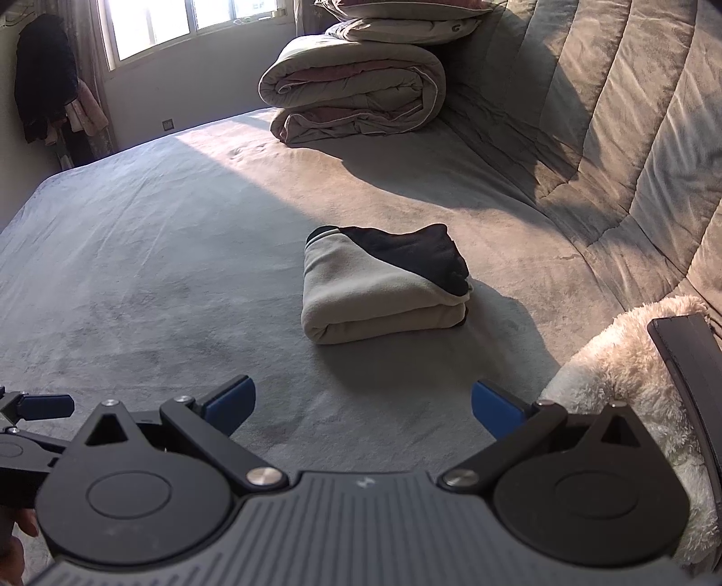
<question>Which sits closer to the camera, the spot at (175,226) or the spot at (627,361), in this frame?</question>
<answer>the spot at (627,361)</answer>
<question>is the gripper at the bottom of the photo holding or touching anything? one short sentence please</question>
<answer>no, its jaws are open and it isn't holding anything.</answer>
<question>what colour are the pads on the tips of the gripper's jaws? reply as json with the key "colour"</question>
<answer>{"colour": "blue"}</answer>
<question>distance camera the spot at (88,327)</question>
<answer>roughly 41.9 centimeters</answer>
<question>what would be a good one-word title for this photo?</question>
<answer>bedding</answer>
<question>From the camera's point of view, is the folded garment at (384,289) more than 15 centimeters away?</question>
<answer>yes</answer>
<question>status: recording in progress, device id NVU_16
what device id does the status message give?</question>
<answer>it's NVU_16</answer>
